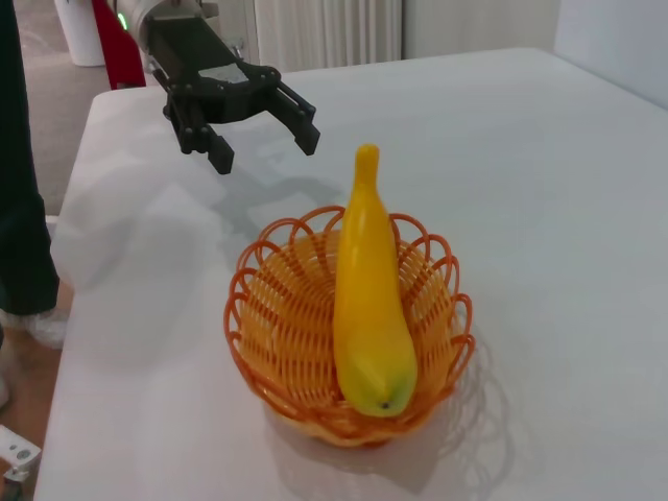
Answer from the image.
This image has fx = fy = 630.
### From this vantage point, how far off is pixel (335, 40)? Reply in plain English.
Depth: 178.0 cm.

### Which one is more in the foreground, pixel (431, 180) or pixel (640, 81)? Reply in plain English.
Pixel (431, 180) is closest.

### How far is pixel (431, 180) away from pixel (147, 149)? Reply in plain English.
Around 28.2 cm.

